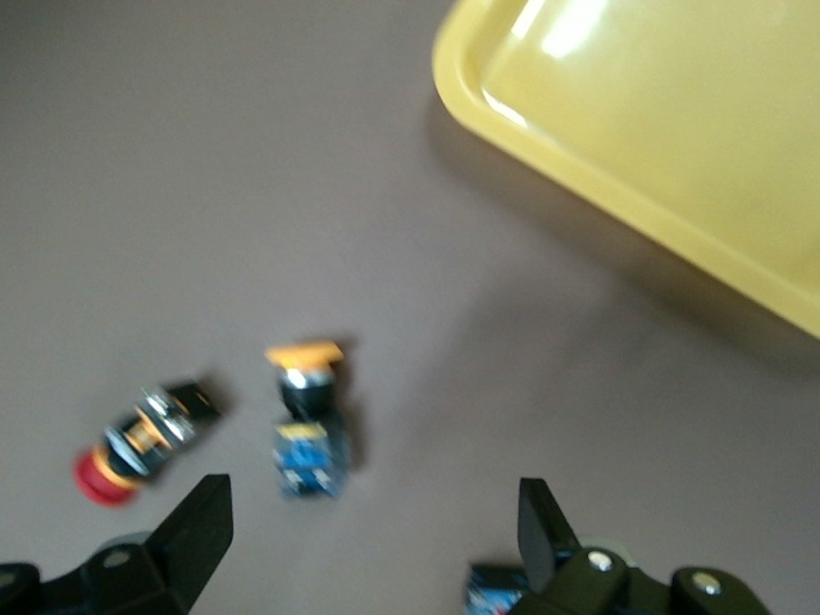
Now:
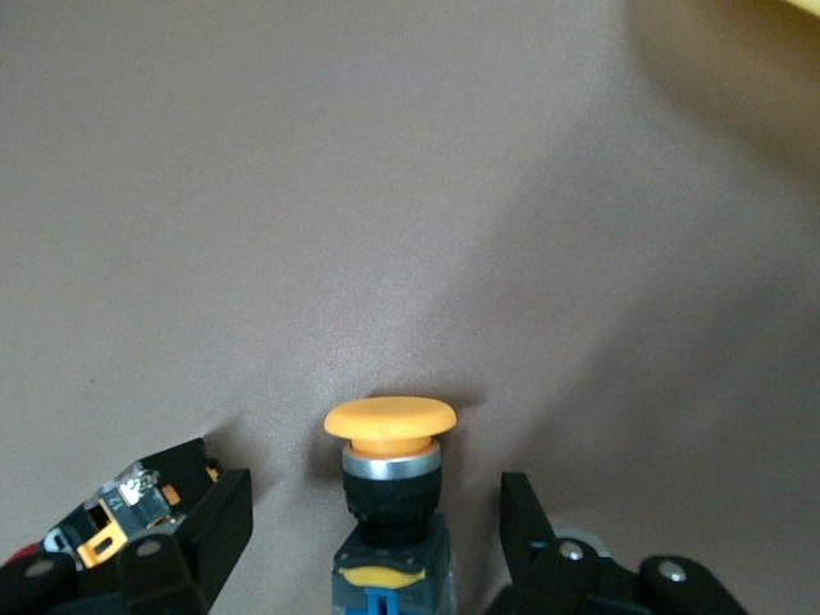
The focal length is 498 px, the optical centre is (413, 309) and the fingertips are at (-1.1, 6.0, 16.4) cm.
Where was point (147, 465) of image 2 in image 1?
[163, 387]
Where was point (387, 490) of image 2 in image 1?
[304, 391]
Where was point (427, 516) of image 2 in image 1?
[328, 407]
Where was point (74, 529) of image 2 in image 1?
[119, 425]
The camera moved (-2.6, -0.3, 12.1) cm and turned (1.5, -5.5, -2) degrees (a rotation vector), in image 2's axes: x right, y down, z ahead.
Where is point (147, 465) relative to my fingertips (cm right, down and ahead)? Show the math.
Match in image 1: (163, 387)
Lens distortion: small
With the camera's turn undone = (163, 387) rotated by (-1.5, 5.5, 2) degrees = (217, 389)
Shift in y = 389 - 465 = -76 px
Pixels from centre = 389 - 309 = 80 px
Depth = (focal length * move down - pixels from centre * move ahead) / shift = (498 * (-0.3) - 80 * 12.1) / (-76) = (-149.4 - 968) / (-76) = -1117.4 / (-76) = 14.7 cm
Right of the camera = (x - centre x) * depth / focal length = (147 - 413) * 14.7 / 498 = -7.9 cm
Down from the camera = (y - centre y) * depth / focal length = (465 - 309) * 14.7 / 498 = 4.6 cm
From the fingertips = (right, down, depth) - fingertips = (-7.9, 4.6, 14.7) - (-1.1, 6.0, 16.4) = (-6.8, -1.4, -1.7) cm
Would closing now pinch that exact spot? no
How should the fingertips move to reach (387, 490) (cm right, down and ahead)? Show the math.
Match in image 1: (304, 391)
Lens distortion: small
With the camera's turn undone = (304, 391) rotated by (-1.5, 5.5, 2) degrees = (350, 400)
Shift in y = 400 - 490 = -90 px
Pixels from centre = 400 - 309 = 91 px
Depth = (focal length * move down - pixels from centre * move ahead) / shift = (498 * (-0.3) - 91 * 12.1) / (-90) = (-149.4 - 1101.1) / (-90) = -1250.5 / (-90) = 13.9 cm
Right of the camera = (x - centre x) * depth / focal length = (387 - 413) * 13.9 / 498 = -0.7 cm
Down from the camera = (y - centre y) * depth / focal length = (490 - 309) * 13.9 / 498 = 5.1 cm
From the fingertips = (right, down, depth) - fingertips = (-0.7, 5.1, 13.9) - (-1.1, 6.0, 16.4) = (0.4, -0.9, -2.5) cm
Would closing now pinch that exact spot? maybe
